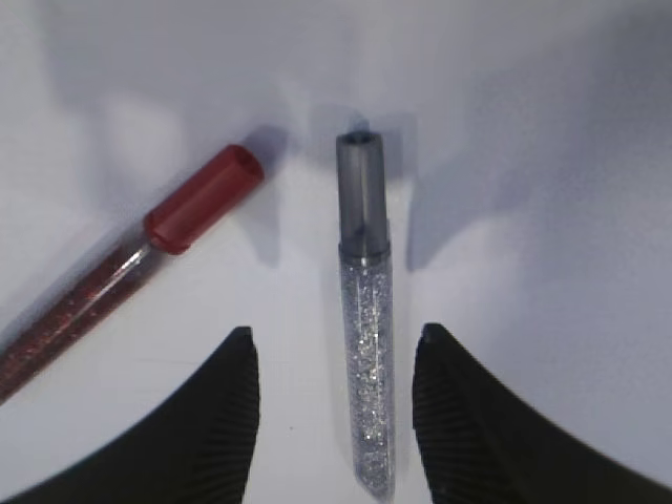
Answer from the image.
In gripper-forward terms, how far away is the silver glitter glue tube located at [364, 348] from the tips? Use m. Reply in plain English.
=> The along-axis distance from the fingertips to the silver glitter glue tube located at [364, 348] works out to 0.020 m.
